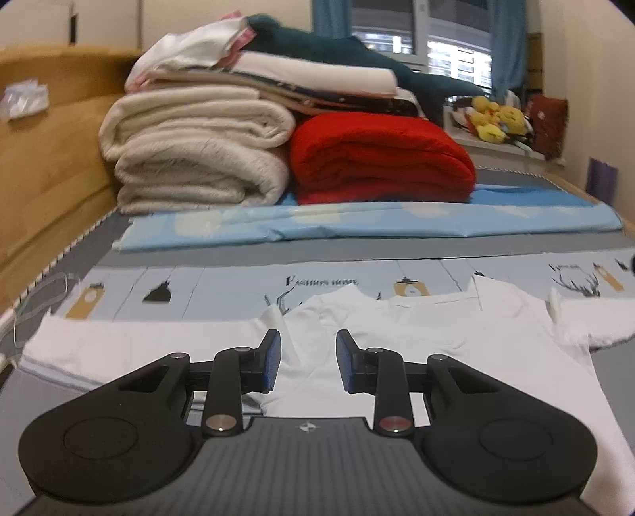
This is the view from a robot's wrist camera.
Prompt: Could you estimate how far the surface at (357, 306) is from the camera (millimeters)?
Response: about 451 mm

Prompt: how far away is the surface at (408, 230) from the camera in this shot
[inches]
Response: about 26 in

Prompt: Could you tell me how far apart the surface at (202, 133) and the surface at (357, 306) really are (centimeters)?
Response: about 61 cm

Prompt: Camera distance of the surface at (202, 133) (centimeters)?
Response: about 70 cm

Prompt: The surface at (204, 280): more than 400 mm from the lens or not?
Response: yes

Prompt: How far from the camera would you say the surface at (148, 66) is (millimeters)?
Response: about 649 mm

